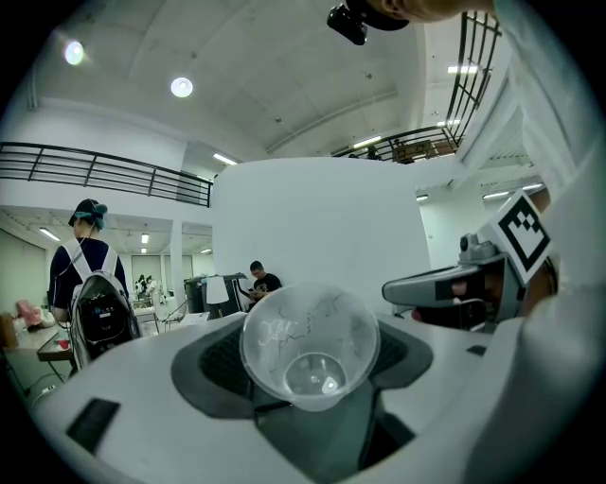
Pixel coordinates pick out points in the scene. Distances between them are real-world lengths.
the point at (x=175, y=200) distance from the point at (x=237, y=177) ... 158 cm
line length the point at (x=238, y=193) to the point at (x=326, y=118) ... 441 cm
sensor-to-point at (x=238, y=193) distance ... 273 cm
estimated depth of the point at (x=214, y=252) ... 310 cm
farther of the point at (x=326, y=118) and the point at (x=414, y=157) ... the point at (x=326, y=118)
